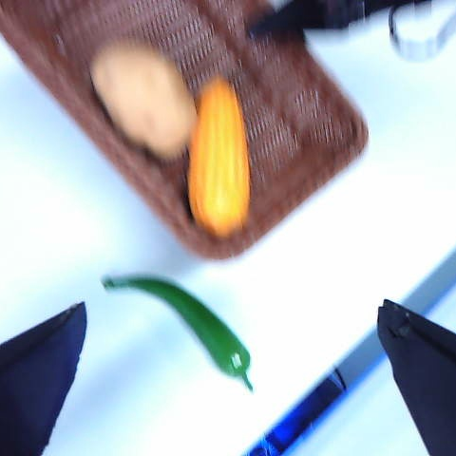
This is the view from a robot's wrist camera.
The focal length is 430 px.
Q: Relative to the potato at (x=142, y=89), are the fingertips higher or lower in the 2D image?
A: In the 2D image, the fingertips appear lower than the potato at (x=142, y=89).
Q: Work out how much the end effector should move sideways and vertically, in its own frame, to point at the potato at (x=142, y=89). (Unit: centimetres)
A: Go 6.8 cm left and 5.6 cm up.
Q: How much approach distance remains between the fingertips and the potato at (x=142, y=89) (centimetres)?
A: 21.9 cm or so.
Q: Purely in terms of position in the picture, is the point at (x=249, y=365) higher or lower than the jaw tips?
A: In the picture, the point at (x=249, y=365) appears lower than the jaw tips.
